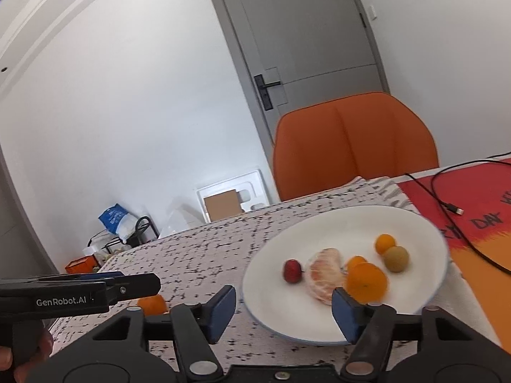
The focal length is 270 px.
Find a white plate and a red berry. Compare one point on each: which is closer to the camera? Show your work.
White plate: pixel (281, 306), depth ≈ 25.3 cm
Red berry: pixel (291, 269), depth ≈ 28.4 cm
Compare the depths: 25.3 < 28.4
Closer to the camera: white plate
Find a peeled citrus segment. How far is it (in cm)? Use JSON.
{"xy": [323, 273], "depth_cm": 26.3}
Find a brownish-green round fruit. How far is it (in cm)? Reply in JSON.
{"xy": [396, 258], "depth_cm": 24.3}
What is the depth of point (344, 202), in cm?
42.6
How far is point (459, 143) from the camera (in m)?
0.891
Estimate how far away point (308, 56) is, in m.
1.365
